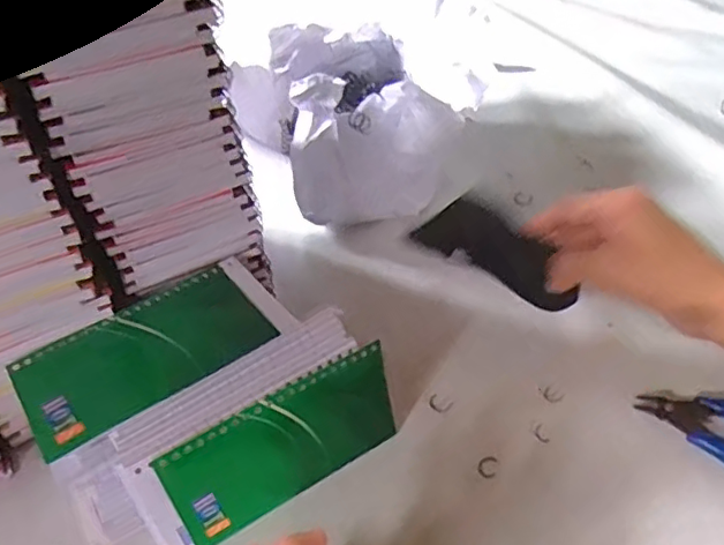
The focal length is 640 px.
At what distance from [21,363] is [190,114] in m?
0.165

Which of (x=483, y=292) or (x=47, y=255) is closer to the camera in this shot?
(x=47, y=255)

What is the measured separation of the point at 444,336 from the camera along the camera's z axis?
44.2 centimetres

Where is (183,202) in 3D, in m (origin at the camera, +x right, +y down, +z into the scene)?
(-0.103, -0.040, 0.371)

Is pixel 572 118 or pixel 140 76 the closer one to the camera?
pixel 140 76

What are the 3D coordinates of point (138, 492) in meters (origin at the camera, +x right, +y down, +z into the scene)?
(-0.108, 0.107, 0.311)

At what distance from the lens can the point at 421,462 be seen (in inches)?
14.95

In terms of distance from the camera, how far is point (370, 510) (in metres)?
0.361

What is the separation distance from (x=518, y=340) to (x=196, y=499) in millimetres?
229

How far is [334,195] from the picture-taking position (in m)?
0.502

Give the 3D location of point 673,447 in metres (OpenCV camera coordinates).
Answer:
(0.181, 0.102, 0.373)

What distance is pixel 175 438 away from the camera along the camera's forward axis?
0.311 meters

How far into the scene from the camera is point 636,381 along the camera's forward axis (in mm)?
405

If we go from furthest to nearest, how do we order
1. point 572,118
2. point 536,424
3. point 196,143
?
point 572,118
point 536,424
point 196,143

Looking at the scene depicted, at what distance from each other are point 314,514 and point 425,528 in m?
0.063

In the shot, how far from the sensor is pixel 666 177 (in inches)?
21.75

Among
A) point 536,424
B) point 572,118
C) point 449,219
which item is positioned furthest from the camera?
point 572,118

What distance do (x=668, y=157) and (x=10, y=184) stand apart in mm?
512

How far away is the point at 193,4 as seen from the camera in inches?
11.87

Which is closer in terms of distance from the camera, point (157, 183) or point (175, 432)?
point (175, 432)

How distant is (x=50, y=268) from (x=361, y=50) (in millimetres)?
388

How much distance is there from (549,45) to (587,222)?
43.7cm

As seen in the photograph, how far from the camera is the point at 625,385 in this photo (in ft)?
1.324
